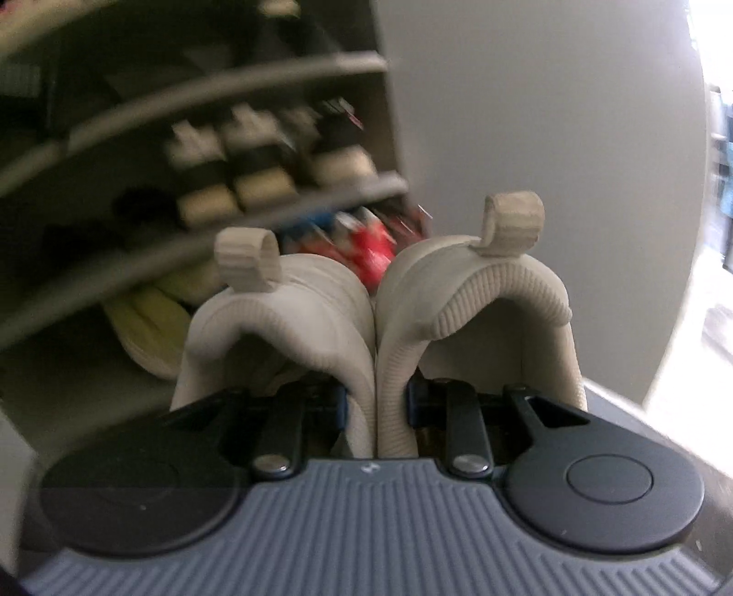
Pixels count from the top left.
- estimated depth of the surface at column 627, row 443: 5.3 cm.
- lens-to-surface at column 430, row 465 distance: 5.8 cm.
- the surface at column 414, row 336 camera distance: 9.2 cm.
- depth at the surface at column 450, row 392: 8.9 cm.
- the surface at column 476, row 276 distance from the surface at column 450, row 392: 3.2 cm.
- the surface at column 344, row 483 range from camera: 5.3 cm.
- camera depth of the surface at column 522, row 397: 7.9 cm.
